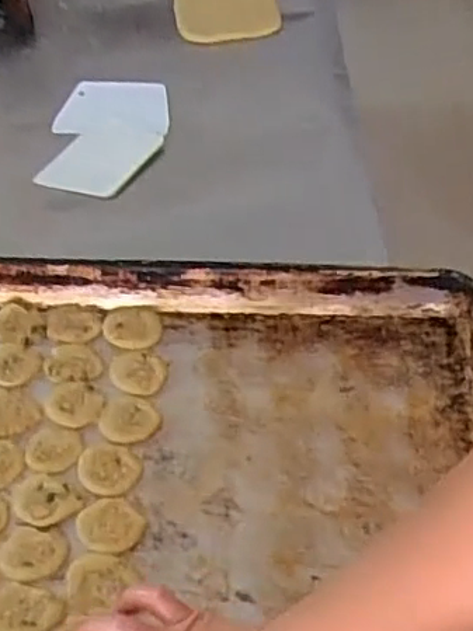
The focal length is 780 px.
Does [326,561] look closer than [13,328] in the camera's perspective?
Yes

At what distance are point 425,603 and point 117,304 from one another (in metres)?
0.375

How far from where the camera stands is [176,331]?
66.1cm

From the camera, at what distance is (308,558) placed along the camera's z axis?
540 millimetres

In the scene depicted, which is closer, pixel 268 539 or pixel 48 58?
pixel 268 539

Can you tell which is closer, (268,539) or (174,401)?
(268,539)

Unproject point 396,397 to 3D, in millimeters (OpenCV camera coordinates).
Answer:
(126, 66, 627)

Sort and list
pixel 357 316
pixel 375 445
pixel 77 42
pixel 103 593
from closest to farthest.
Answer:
1. pixel 103 593
2. pixel 375 445
3. pixel 357 316
4. pixel 77 42

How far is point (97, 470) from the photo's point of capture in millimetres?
574

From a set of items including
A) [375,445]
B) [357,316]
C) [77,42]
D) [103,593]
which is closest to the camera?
[103,593]

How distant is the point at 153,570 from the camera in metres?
0.530

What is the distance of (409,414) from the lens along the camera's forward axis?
0.618 meters

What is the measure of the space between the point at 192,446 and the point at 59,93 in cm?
51.1

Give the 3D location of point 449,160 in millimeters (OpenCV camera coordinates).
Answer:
(458, -331, 1756)

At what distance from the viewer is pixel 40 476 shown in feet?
1.860

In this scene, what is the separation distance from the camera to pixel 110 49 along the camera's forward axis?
0.924m

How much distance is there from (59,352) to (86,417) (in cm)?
6.6

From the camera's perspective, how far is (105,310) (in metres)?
0.670

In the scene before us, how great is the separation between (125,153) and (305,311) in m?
0.284

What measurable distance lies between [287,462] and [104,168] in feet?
1.259

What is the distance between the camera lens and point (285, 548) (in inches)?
21.44

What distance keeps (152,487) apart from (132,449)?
3.5cm

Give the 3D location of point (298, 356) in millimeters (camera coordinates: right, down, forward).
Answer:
(51, 35, 652)
